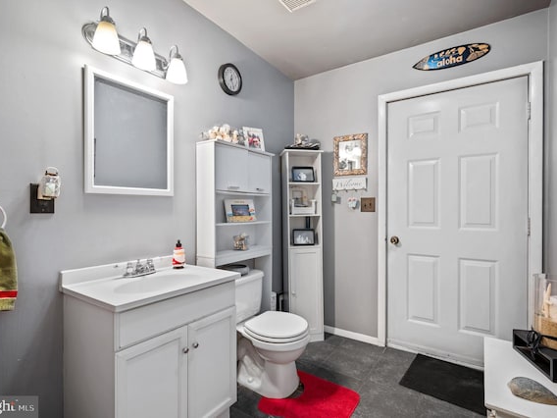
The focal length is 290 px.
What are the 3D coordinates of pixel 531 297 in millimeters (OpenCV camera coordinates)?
(1753, 616, 1995)

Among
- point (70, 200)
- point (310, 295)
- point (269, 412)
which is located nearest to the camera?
point (70, 200)

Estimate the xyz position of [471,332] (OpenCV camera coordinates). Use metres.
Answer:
(1.47, 0.94, 2.21)

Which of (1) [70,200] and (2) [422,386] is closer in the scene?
(1) [70,200]

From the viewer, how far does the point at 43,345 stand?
1343 millimetres

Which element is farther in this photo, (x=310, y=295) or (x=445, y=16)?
(x=310, y=295)

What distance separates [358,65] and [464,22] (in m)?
0.84

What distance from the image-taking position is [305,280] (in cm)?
269

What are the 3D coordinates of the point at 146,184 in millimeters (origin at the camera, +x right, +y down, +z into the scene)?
(-764, -139, 1713)

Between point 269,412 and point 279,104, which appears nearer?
point 269,412

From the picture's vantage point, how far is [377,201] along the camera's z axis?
2586mm

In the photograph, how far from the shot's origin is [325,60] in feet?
8.68

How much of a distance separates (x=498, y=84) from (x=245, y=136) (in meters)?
1.90

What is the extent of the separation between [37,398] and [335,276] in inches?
87.5

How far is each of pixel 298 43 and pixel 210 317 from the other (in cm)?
216

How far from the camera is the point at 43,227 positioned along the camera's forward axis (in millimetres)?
1332

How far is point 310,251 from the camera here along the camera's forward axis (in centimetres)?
269

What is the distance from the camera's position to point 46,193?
1.28m

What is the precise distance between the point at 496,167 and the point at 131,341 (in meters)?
2.51

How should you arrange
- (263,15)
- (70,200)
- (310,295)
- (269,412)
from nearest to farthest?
1. (70,200)
2. (269,412)
3. (263,15)
4. (310,295)

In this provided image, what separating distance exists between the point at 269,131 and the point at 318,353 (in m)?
1.98

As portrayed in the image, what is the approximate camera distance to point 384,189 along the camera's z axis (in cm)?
253

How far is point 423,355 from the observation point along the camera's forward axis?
7.75ft
